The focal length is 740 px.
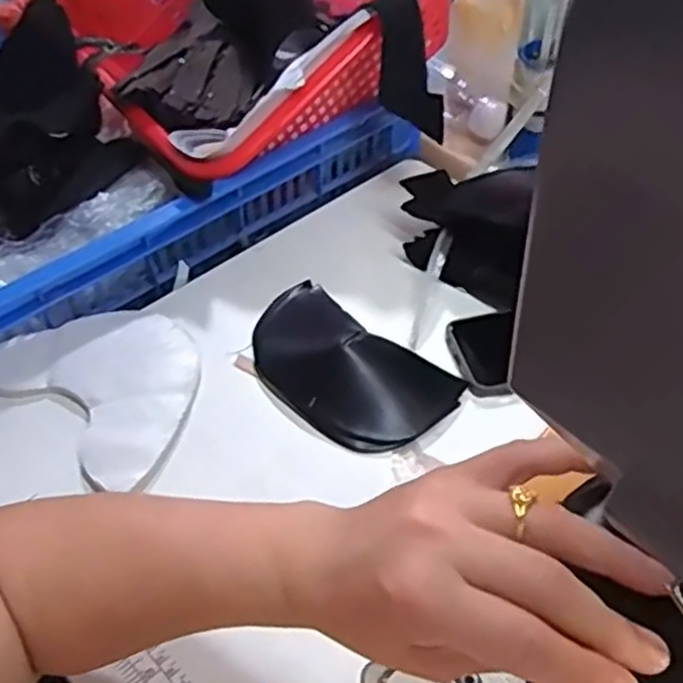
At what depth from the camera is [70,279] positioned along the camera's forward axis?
1.871 ft

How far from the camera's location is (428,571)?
9.24 inches

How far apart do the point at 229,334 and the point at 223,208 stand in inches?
4.62

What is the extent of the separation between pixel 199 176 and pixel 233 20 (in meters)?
0.220

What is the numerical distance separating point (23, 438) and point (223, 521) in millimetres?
271

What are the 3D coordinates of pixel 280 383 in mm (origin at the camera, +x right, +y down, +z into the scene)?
(-45, 31, 551)

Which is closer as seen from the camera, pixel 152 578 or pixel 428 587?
pixel 428 587

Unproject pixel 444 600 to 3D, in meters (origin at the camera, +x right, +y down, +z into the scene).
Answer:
(0.033, 0.082, 0.231)

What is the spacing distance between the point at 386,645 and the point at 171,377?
0.333 m

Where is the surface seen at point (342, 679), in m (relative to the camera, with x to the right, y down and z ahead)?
(0.000, 0.194, 0.415)

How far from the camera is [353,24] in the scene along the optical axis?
0.608 m

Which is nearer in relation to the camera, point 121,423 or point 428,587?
point 428,587

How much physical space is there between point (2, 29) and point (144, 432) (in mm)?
531

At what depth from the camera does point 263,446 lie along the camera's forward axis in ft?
1.728

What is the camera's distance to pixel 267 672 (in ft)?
1.370

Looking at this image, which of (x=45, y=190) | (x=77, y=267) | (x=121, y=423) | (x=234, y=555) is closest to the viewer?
(x=234, y=555)

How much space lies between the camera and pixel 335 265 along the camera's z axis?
0.649 meters

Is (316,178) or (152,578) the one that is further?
(316,178)

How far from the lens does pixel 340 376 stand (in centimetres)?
52.6

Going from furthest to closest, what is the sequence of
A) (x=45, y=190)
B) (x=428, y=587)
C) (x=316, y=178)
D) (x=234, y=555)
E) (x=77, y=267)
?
(x=316, y=178)
(x=45, y=190)
(x=77, y=267)
(x=234, y=555)
(x=428, y=587)

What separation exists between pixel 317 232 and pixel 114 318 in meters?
0.198

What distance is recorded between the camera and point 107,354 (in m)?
0.562

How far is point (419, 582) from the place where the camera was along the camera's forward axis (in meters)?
0.235
